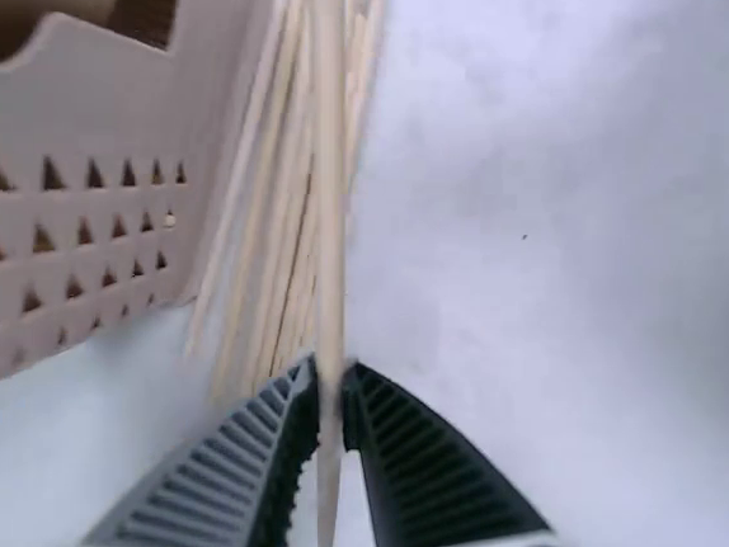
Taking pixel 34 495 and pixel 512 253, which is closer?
pixel 512 253

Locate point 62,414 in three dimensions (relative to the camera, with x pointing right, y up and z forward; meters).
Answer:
(-0.141, -0.066, 0.268)

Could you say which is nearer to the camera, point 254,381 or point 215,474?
point 215,474

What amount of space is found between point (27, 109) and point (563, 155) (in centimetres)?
16.4

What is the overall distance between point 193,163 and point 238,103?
3.3 cm

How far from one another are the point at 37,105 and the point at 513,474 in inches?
7.96

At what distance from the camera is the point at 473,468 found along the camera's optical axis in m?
0.096

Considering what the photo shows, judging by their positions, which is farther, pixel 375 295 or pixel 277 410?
pixel 375 295

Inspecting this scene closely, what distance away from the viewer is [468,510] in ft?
0.289

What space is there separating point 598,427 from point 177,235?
0.172 m

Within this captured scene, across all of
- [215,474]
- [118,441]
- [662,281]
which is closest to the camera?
[215,474]

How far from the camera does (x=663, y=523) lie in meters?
0.218

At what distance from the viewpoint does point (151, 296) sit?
0.207m

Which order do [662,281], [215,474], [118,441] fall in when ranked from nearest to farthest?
1. [215,474]
2. [662,281]
3. [118,441]

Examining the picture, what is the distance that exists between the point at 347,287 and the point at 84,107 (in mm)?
118

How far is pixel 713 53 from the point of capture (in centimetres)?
19.0

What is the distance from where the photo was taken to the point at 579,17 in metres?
0.195

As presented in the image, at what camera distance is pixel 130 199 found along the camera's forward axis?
170 mm

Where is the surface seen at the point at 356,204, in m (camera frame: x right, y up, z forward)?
(-0.003, 0.027, 0.222)

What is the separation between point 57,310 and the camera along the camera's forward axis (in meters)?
0.155

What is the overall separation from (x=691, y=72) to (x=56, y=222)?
0.653ft

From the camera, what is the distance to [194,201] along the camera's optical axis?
213 millimetres

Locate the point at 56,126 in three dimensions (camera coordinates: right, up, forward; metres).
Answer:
(-0.070, 0.034, 0.131)
